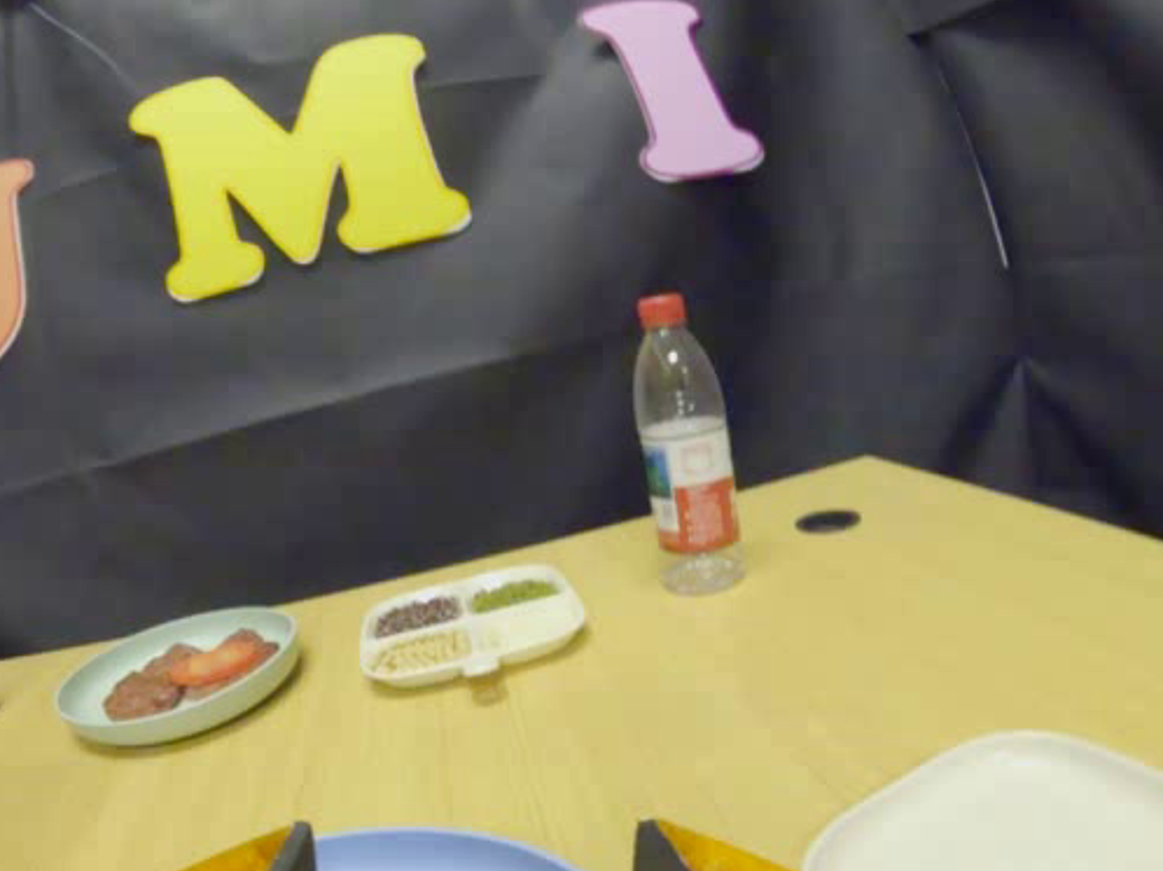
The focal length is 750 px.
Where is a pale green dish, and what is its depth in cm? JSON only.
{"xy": [178, 676], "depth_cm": 52.4}
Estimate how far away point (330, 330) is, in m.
0.789
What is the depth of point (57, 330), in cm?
73.6
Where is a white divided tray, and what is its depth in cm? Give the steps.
Pixel: (472, 619)
Endpoints: (359, 655), (580, 602)
Size in the image = sqrt((580 - 359)^2 + (655 - 602)^2) = 227 px
True size ≈ 16.2 cm
Distance = focal length * true size / size in the image = 750 * 16.2 / 227 = 53.5 cm
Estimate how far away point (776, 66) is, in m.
0.803
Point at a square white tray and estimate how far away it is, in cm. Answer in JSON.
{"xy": [1033, 841], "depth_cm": 18.6}
